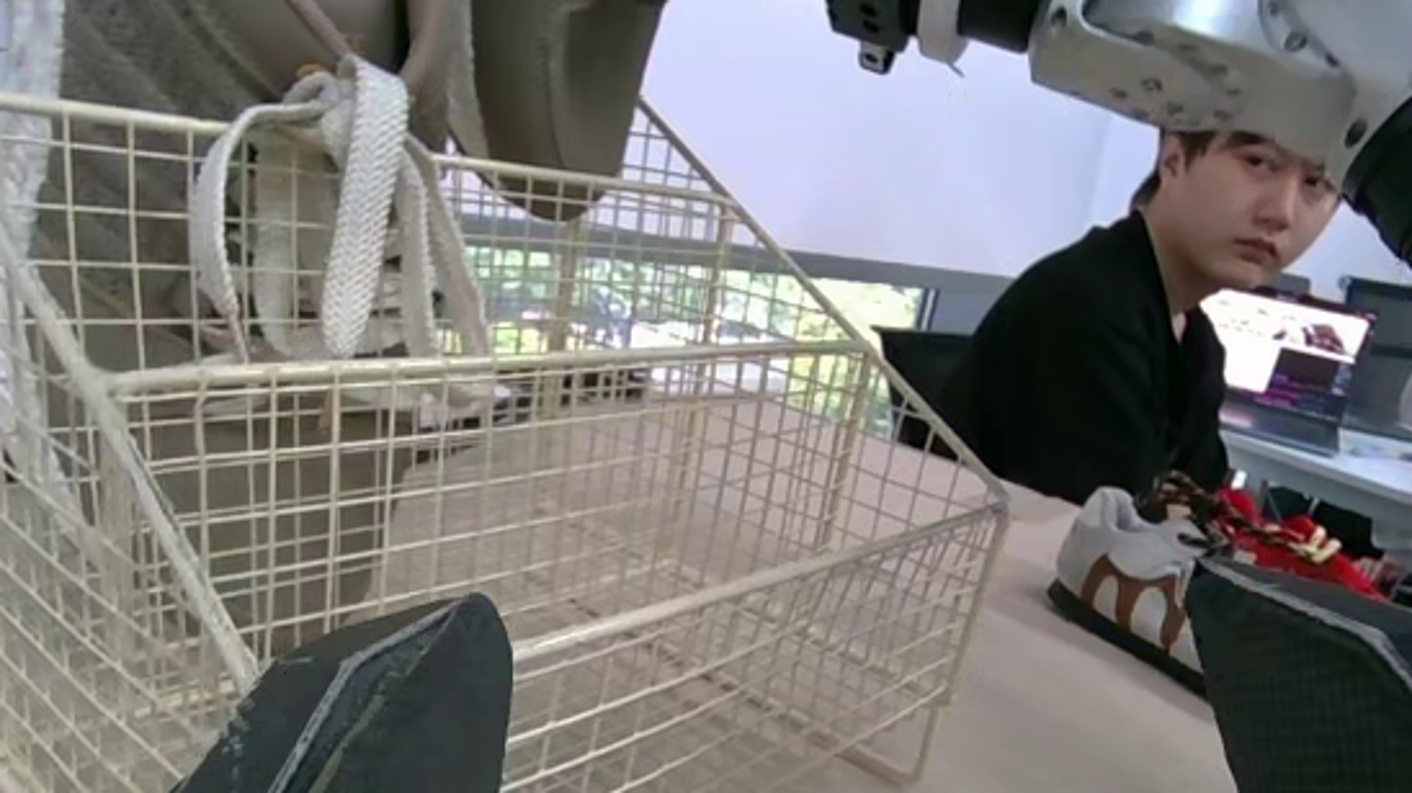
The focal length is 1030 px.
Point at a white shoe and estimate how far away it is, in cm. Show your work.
Position in the image: (1127, 565)
Endpoints: (1115, 645), (1185, 519)
Size in the image = √((1185 − 1115)² + (645 − 519)²) = 144 px
True size ≈ 7.1 cm
Depth = focal length × true size / size in the image = 1030 × 7.1 / 144 = 50.8 cm
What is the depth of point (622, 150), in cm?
32.0
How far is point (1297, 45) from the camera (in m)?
0.254
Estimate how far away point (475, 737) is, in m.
0.086
